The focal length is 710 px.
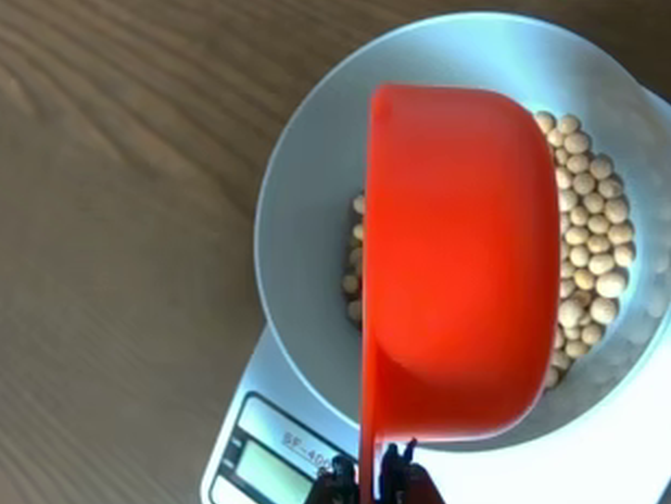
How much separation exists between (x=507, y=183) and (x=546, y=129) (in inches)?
5.08

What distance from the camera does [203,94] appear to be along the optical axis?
335 mm

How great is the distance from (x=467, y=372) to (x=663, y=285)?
3.93 inches

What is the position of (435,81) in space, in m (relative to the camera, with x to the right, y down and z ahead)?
(0.030, -0.051, 0.213)

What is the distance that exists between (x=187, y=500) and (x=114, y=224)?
138 mm

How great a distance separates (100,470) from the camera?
0.341m

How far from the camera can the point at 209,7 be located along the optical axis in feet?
1.114

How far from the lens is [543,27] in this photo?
0.181 meters

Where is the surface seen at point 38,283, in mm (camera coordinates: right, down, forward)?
(-156, 17, 372)

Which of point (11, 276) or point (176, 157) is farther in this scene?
point (11, 276)

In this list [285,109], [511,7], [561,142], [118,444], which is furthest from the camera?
[118,444]

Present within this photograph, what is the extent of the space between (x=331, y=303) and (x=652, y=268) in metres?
0.096

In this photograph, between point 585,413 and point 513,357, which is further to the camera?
point 585,413

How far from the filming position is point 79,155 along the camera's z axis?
368 mm

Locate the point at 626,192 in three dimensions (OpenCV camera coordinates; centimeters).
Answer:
(8.1, -1.7, 19.4)

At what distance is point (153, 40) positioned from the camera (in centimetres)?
35.3

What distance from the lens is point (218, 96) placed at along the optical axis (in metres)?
0.331

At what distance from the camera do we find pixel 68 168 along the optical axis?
1.214 ft

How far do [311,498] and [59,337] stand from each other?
1.000ft

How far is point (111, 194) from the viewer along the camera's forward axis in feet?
1.165

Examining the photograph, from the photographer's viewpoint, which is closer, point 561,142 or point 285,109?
point 561,142

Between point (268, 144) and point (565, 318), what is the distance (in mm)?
162

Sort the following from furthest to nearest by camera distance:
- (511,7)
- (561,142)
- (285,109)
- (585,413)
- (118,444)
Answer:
1. (118,444)
2. (285,109)
3. (511,7)
4. (561,142)
5. (585,413)
